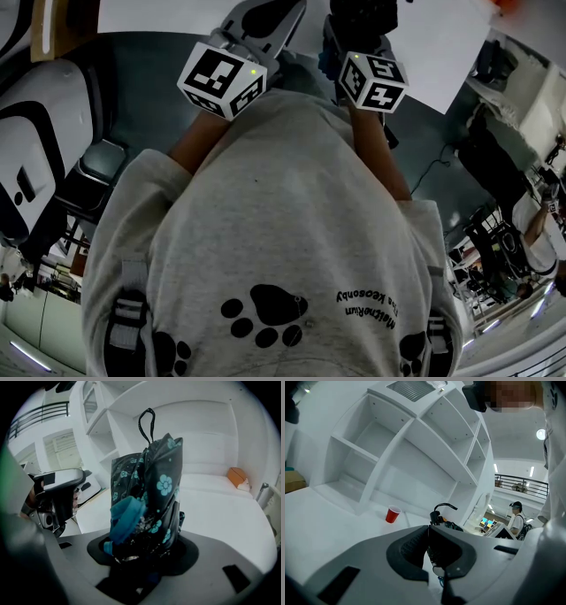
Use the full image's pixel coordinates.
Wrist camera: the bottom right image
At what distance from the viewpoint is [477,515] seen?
4.235 feet

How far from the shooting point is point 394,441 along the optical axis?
9.95 inches

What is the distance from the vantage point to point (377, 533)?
24.7 cm

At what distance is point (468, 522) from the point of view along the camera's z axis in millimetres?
1170

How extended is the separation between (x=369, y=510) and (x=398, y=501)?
0.789 ft

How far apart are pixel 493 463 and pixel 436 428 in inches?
67.71

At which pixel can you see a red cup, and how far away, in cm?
(392, 515), 35.4 cm

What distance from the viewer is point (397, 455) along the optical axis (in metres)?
0.489

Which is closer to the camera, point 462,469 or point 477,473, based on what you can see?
point 462,469

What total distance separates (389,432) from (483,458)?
0.918 m

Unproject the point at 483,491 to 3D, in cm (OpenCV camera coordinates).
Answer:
(120.6, -1.7, 127.3)

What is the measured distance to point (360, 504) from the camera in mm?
263

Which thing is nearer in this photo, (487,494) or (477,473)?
(477,473)

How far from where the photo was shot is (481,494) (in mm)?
1252

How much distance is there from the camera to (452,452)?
0.392 meters

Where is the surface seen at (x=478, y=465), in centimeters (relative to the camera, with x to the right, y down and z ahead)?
(57.0, -29.2, 64.5)

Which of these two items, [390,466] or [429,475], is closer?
[390,466]

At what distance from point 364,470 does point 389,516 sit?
36.2 centimetres
